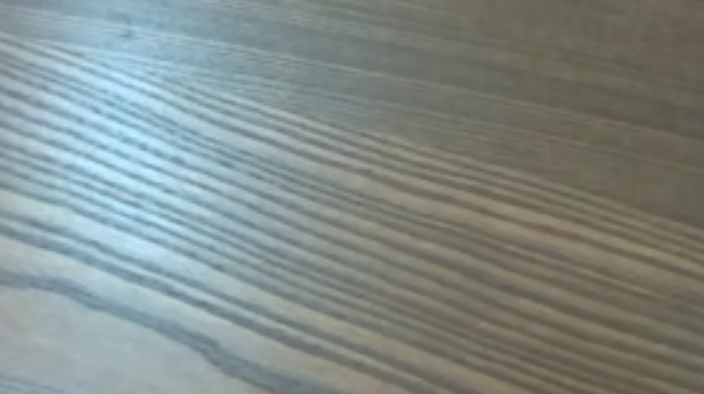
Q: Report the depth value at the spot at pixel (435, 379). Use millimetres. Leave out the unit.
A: 364
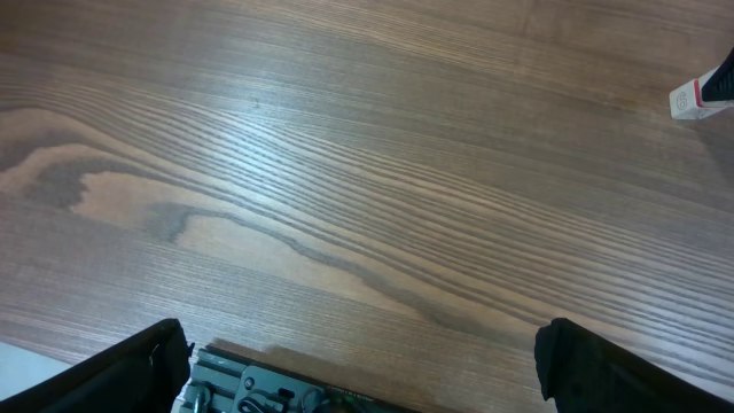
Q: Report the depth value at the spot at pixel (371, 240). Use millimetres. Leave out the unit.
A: 373
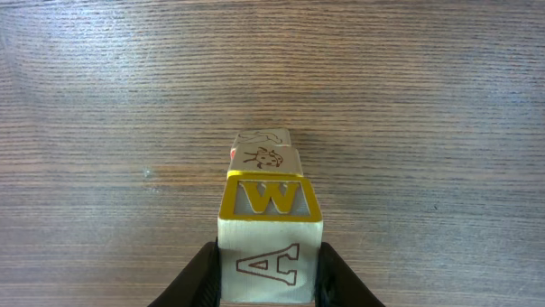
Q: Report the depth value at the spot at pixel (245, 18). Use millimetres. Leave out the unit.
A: 149
